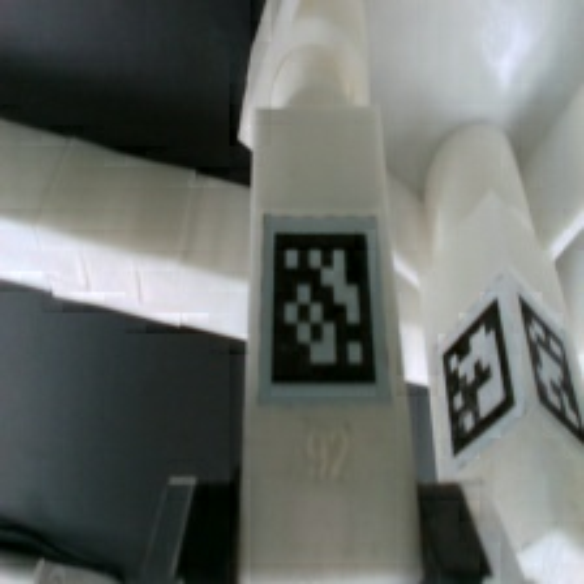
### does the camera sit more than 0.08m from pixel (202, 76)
yep

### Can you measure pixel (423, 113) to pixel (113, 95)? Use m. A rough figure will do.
0.11m

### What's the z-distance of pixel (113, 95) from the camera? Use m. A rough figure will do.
0.16m

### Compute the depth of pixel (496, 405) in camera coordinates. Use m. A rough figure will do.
0.10m

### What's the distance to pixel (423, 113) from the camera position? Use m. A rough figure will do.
0.15m

